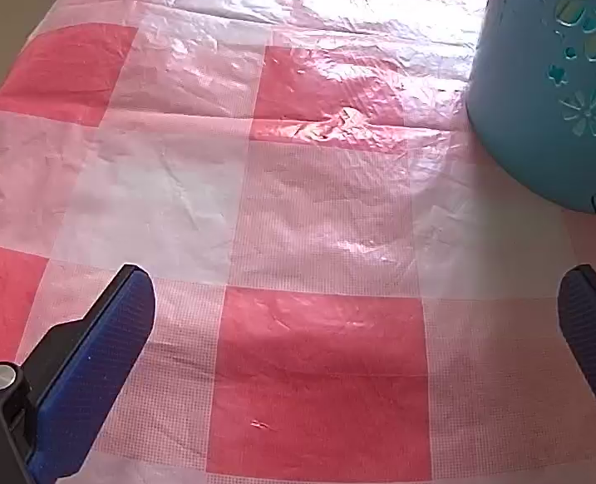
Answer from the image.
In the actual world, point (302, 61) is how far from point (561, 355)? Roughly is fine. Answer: 15 cm
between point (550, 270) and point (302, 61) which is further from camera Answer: point (302, 61)
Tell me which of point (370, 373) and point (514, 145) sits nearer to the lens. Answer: point (370, 373)
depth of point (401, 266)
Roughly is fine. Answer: 15 cm
